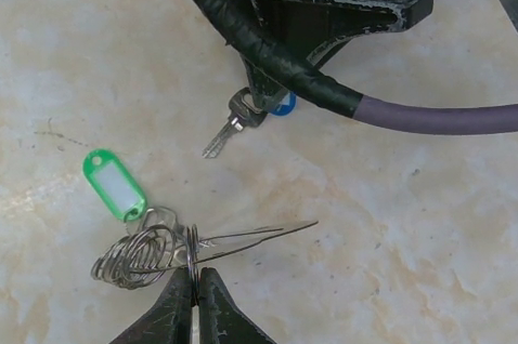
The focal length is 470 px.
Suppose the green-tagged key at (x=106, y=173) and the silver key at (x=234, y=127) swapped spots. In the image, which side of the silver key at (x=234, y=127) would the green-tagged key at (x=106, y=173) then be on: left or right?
right

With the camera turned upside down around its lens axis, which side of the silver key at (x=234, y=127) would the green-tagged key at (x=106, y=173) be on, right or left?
right

